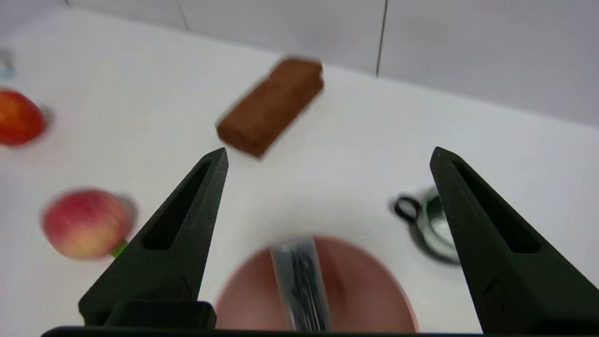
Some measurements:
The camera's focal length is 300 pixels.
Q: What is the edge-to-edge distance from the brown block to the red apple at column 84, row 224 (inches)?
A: 6
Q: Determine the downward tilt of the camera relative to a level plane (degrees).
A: 52
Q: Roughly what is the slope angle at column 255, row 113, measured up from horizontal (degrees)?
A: 4
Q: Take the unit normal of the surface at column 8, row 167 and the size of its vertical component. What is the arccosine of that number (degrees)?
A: 0
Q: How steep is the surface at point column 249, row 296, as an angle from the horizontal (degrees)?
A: 66
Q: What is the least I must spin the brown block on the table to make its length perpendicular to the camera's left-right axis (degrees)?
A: 36
